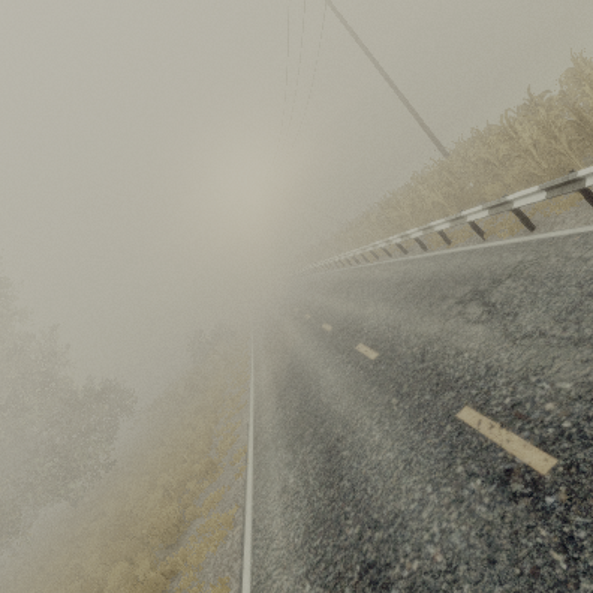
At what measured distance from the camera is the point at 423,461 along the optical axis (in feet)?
18.4

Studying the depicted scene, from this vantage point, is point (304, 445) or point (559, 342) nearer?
point (559, 342)

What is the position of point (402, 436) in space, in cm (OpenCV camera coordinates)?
(140, 183, 644)

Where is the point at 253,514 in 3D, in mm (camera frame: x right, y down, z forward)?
(-726, 3730, 8546)

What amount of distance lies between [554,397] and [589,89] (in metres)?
7.99

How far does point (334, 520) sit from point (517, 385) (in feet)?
9.12

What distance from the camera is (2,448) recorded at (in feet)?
100

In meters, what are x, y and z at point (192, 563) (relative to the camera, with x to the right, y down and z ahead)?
(-1.89, 4.84, 9.11)

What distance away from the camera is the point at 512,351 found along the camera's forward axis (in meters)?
6.01

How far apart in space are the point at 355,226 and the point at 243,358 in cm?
1069

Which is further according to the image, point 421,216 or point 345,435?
point 421,216

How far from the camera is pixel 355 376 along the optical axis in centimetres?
991

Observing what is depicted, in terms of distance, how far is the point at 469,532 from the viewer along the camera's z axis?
13.8 ft

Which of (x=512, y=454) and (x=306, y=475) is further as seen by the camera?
(x=306, y=475)

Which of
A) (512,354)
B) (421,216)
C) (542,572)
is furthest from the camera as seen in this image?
(421,216)

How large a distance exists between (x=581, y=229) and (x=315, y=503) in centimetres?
589

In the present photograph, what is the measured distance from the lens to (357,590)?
4.81m

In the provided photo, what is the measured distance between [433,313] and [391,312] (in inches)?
96.5

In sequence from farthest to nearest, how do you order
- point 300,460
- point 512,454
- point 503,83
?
1. point 503,83
2. point 300,460
3. point 512,454

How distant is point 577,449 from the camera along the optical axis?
4.00m

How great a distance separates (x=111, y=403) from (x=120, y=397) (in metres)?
1.35

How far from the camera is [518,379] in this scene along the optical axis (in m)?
5.42

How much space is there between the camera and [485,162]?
14029mm
